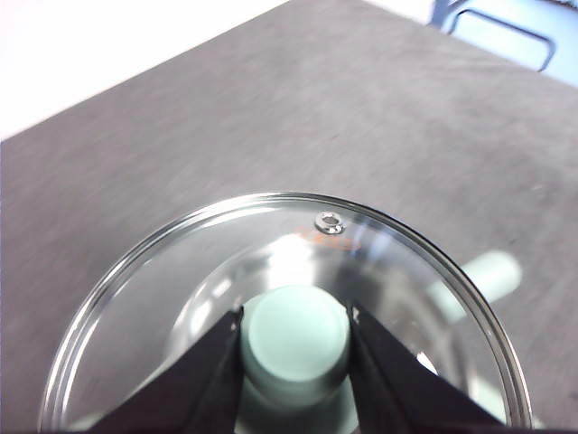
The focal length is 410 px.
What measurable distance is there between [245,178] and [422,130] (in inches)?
10.02

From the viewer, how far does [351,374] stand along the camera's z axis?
0.110 m

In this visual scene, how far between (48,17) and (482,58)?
630 mm

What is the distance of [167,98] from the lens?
1.854 feet

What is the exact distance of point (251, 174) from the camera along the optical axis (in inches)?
19.16

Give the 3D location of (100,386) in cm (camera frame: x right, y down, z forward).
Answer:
(-6.6, 5.7, 13.9)

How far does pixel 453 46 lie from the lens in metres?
0.703

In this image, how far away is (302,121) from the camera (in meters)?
0.554

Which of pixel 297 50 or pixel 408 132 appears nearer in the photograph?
pixel 408 132

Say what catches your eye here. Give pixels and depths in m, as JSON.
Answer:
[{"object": "small steam vent", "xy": [330, 221], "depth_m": 0.176}]

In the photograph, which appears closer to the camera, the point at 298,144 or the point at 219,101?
the point at 298,144

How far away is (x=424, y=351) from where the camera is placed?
154 millimetres

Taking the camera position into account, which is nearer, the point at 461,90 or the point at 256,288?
the point at 256,288

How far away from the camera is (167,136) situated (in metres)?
0.517

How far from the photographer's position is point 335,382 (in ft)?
0.329

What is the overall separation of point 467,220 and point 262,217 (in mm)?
355

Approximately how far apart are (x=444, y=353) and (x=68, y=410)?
0.131m

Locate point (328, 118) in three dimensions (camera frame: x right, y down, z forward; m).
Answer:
(0.044, -0.135, 0.560)
